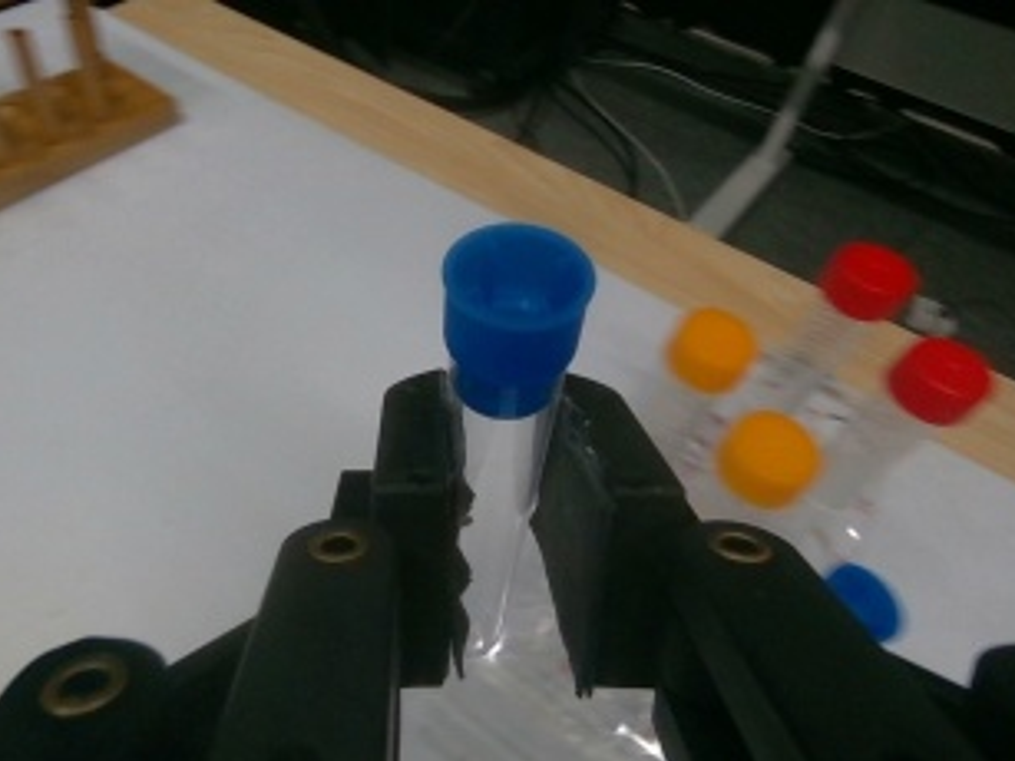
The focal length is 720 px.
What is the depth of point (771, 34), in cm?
187.0
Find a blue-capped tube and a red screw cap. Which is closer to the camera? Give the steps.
Blue-capped tube: at (517, 272), depth ≈ 6.9 cm
Red screw cap: at (871, 276), depth ≈ 19.0 cm
Compare the depths: 6.9 < 19.0
Closer: blue-capped tube
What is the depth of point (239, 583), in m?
0.254
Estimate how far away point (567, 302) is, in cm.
6.7
